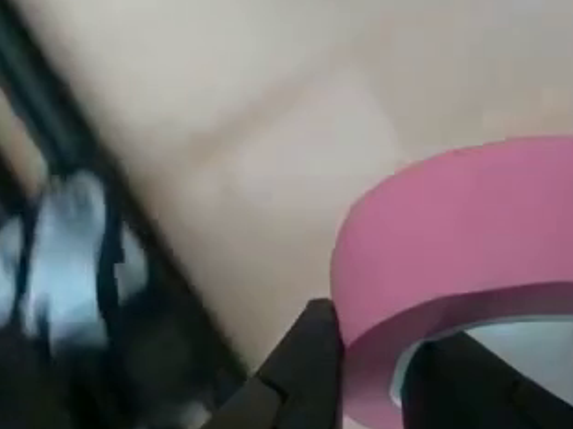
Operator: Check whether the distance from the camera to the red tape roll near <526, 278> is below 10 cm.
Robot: Yes.
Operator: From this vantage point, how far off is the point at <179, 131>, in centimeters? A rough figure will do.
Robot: 27 cm.
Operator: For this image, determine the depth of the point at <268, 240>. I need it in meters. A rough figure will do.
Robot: 0.27 m.
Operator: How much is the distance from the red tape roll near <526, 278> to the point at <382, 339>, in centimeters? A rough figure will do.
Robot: 2 cm.
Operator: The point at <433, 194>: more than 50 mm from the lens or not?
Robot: Yes.
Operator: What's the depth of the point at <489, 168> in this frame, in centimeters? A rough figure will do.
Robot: 8 cm.
